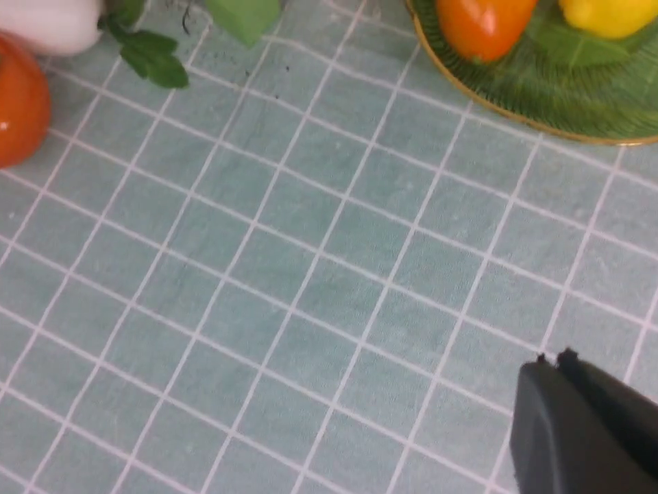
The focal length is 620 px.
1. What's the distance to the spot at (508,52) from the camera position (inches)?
16.6 inches.
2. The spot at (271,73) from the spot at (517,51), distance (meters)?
0.165 meters.
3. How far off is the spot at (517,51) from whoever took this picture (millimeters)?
420 millimeters.
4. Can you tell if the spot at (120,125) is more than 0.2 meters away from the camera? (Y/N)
Y.
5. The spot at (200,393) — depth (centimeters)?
37.6 centimeters.
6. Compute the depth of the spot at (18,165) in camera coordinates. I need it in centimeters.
43.3 centimeters.
